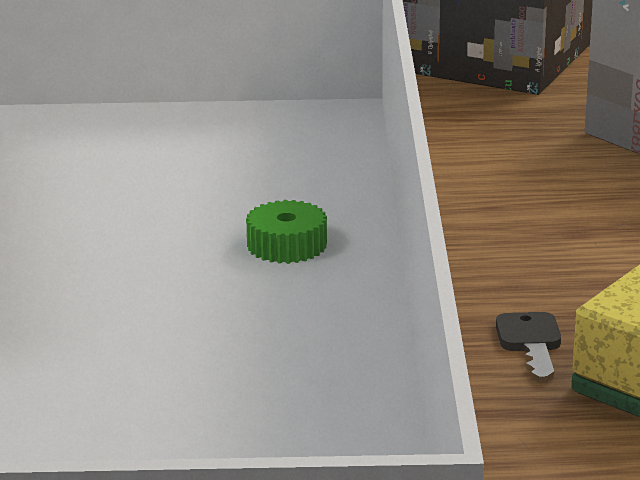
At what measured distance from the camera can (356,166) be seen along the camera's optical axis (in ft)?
2.329

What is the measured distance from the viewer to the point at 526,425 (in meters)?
0.540

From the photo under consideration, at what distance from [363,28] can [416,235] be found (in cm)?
22.9

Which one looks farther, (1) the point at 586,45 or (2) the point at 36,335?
(1) the point at 586,45

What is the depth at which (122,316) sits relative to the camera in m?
0.600

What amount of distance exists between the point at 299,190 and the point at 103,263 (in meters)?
0.095

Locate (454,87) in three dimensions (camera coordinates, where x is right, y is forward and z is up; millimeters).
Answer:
(63, 794, 71)

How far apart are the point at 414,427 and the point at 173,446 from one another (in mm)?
75

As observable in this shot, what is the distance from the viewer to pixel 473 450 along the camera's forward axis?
39.5 cm

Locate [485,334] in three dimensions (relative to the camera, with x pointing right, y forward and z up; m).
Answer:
(0.057, 0.591, -0.033)

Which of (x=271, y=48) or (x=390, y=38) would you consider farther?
(x=271, y=48)

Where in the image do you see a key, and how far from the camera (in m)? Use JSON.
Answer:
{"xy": [531, 339], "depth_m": 0.581}

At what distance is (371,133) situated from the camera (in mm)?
740

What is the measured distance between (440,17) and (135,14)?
14.2cm

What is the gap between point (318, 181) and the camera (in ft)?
2.288

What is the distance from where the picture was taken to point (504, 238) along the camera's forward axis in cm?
65.6

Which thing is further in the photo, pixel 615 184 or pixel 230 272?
pixel 615 184

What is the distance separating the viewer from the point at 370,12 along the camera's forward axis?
75.7 centimetres
